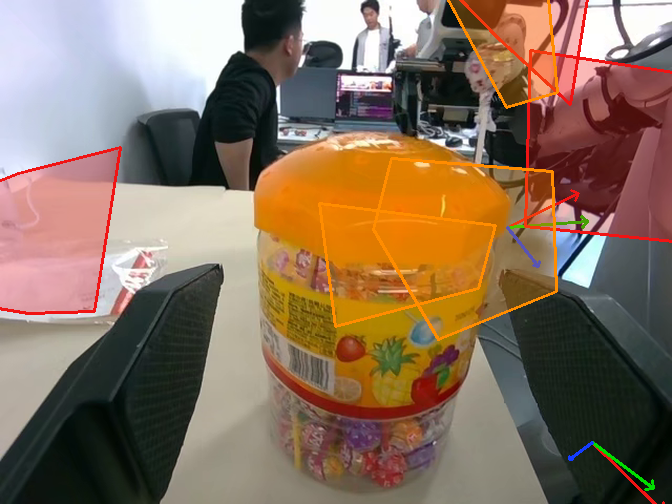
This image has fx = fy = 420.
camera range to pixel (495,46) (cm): 29.7
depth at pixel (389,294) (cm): 17.2
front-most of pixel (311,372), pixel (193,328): pixel (193,328)
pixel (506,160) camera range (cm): 42.9
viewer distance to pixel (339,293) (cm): 17.7
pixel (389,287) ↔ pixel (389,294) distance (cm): 0.3
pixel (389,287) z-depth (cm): 17.1
